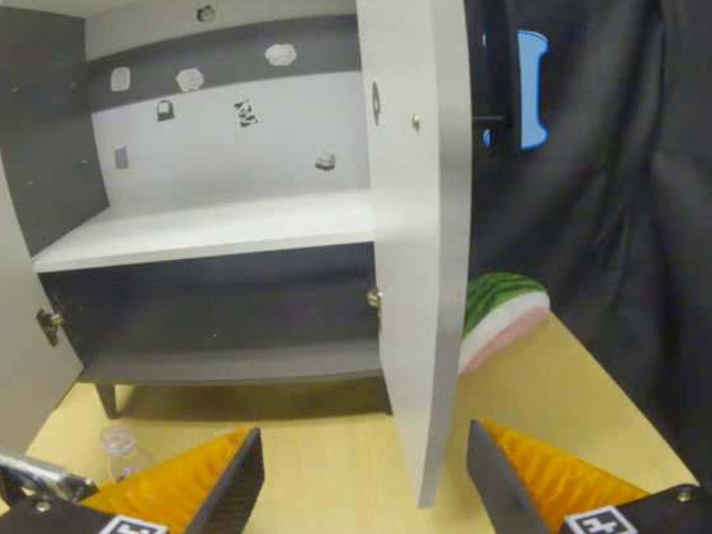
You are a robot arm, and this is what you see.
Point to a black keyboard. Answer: I can't spot any black keyboard.
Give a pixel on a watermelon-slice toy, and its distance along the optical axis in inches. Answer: (501, 311), 23.9 in
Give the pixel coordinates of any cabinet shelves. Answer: (204, 230)
